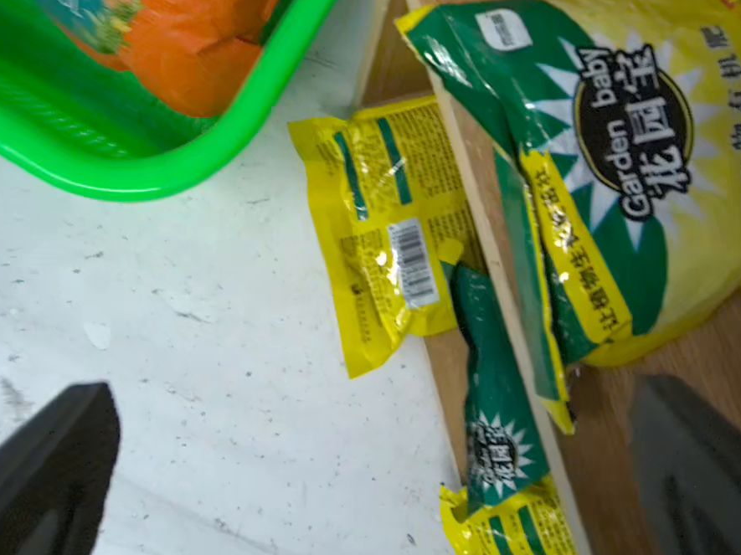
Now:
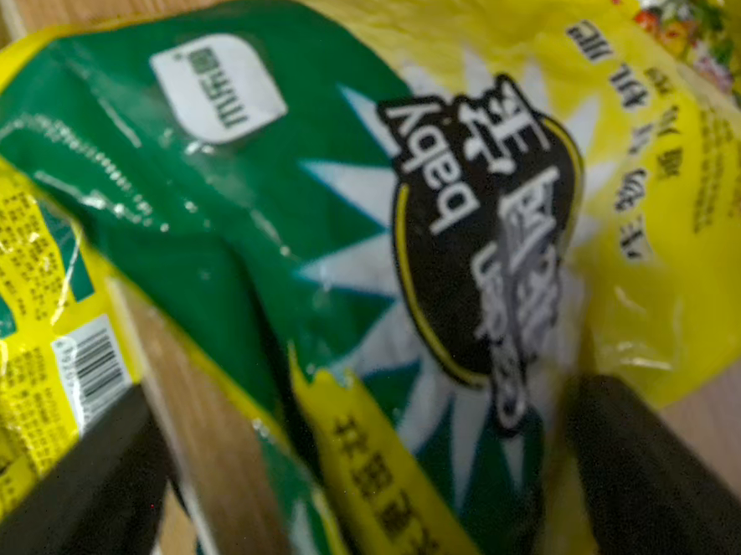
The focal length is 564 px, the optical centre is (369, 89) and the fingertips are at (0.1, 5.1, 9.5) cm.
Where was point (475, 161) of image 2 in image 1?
[618, 82]
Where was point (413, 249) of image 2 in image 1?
[581, 109]
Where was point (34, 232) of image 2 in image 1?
[381, 158]
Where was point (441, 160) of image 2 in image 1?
[603, 76]
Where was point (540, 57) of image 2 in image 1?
[675, 39]
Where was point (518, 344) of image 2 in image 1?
[641, 181]
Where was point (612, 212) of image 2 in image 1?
[729, 146]
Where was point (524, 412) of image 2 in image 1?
[645, 215]
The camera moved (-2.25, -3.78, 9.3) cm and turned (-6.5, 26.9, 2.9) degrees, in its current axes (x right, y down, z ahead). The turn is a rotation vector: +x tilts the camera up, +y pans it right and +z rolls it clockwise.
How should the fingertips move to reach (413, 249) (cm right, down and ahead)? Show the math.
In image 1: (581, 109)
Lens distortion: small
With the camera's turn undone = (581, 109) rotated by (6.5, -26.9, -2.9) degrees = (306, 41)
Disparity in y = 41 − 249 = -208 px
Pixels from centre = 41 − 89 = -48 px
Depth = (focal length × move down − pixels from centre × move ahead) / disparity = (564 × (-3.78) − (-48) × 9.3) / (-208) = (-2131.92 − (-446.4)) / (-208) = -1685.52 / (-208) = 8.1 cm
Right of the camera ≈ 0.6 cm
Down from the camera ≈ 2.1 cm
From the fingertips = (right, down, depth) − fingertips = (0.6, 2.1, 8.1) − (0.1, 5.1, 9.5) = (0.5, -3.0, -1.4) cm
Is that point where the fingertips would close? no
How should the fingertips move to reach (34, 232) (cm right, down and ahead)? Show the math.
In image 1: (381, 158)
Lens distortion: small
With the camera's turn undone = (381, 158) rotated by (6.5, -26.9, -2.9) degrees = (101, 103)
Disparity in y = 103 − 232 = -129 px
Pixels from centre = 103 − 89 = 14 px
Depth = (focal length × move down − pixels from centre × move ahead) / disparity = (564 × (-3.78) − 14 × 9.3) / (-129) = (-2131.92 − 130.2) / (-129) = -2262.12 / (-129) = 17.5 cm
Right of the camera ≈ -10.4 cm
Down from the camera ≈ 4.1 cm
From the fingertips = (right, down, depth) − fingertips = (-10.4, 4.1, 17.5) − (0.1, 5.1, 9.5) = (-10.5, -1.0, 8.0) cm
Is that point where the fingertips would close? no
